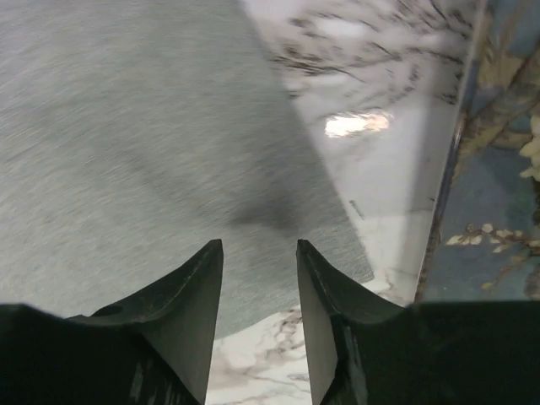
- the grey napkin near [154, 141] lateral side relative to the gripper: Left
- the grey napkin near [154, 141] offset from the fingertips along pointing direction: 3 cm
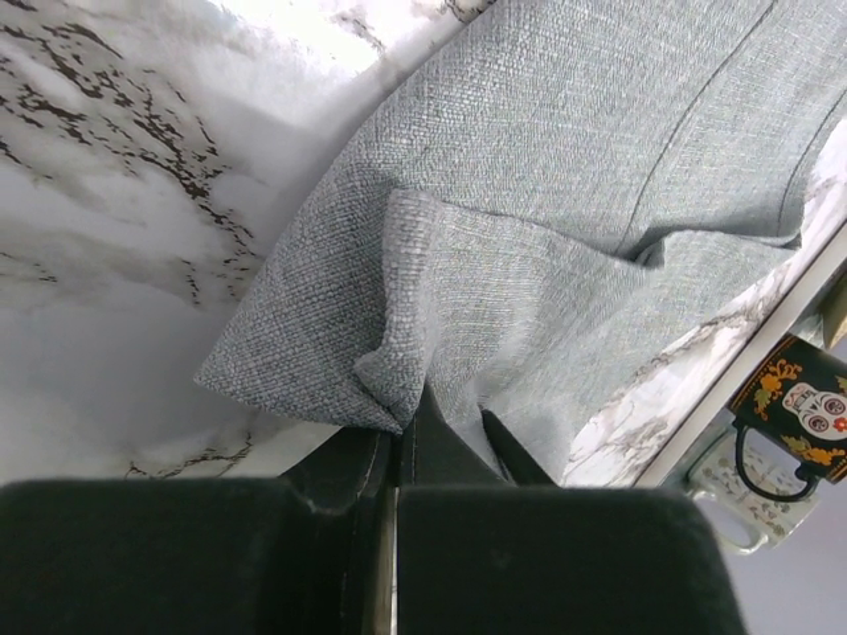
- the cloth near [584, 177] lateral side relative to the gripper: Right
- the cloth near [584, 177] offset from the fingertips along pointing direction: 6 cm
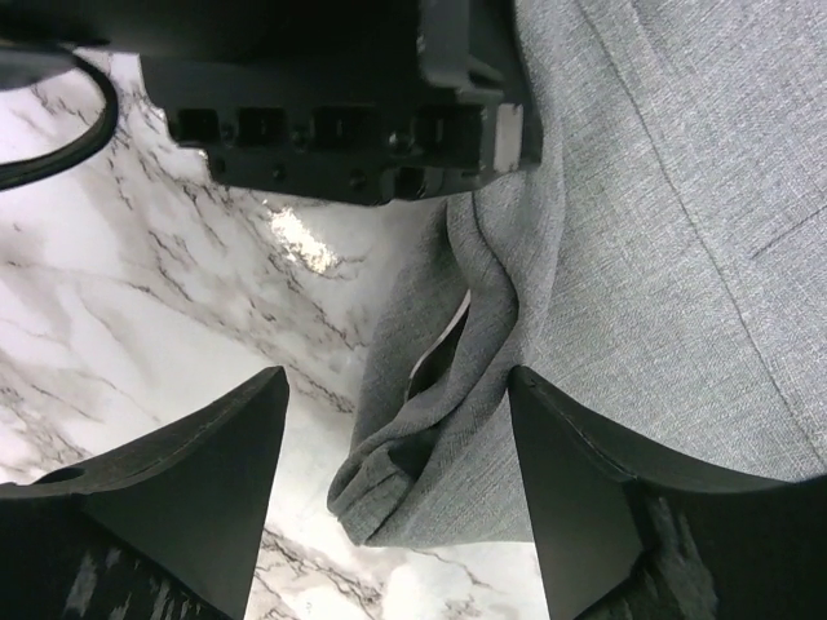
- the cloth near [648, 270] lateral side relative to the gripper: Right
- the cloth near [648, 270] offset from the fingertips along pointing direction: 5 cm
